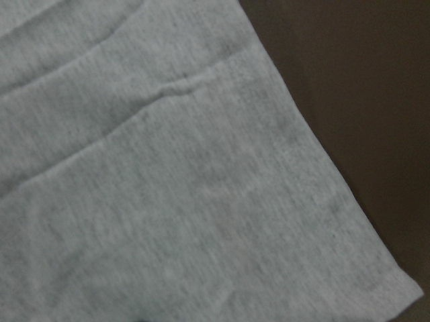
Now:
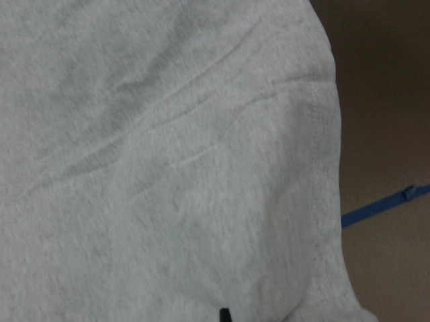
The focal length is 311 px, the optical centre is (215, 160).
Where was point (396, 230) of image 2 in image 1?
out of view
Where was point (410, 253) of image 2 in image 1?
out of view
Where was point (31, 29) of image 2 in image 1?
out of view
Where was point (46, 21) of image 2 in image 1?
out of view
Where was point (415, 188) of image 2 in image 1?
out of view
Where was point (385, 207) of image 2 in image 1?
out of view
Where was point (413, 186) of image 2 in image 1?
out of view
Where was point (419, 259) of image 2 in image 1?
out of view
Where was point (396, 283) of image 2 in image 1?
out of view
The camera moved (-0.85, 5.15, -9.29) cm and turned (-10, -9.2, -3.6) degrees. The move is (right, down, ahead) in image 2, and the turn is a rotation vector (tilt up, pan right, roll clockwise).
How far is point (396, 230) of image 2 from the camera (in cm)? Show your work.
In image 1: out of view, so can't triangulate
Depth ≈ 24.0 cm
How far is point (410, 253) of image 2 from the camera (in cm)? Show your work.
In image 1: out of view, so can't triangulate
Depth ≈ 24.1 cm
